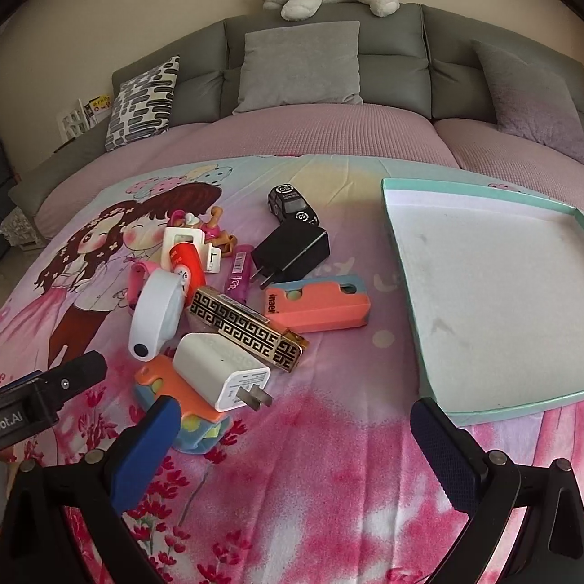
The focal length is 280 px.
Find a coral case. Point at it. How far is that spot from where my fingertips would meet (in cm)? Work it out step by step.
Where the fingertips would meet: at (295, 393), depth ≈ 12.9 cm
Coral case: at (316, 306), depth ≈ 17.7 cm
Forward = object depth − fingertip depth = 17.7 − 12.9 = 4.8 cm
Right of the fingertips ≈ 1.3 cm
Down from the fingertips ≈ -4.4 cm
Total distance = √(forward² + right² + down²) = √(4.8² + 1.3² + (-4.4)²) = 6.6 cm
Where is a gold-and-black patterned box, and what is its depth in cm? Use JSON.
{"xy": [248, 328], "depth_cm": 16.7}
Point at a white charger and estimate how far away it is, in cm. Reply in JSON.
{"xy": [221, 371], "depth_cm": 13.5}
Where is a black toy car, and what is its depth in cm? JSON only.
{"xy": [292, 205], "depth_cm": 24.5}
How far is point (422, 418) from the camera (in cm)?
9.3
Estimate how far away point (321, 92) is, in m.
0.60
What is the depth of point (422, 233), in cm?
22.6
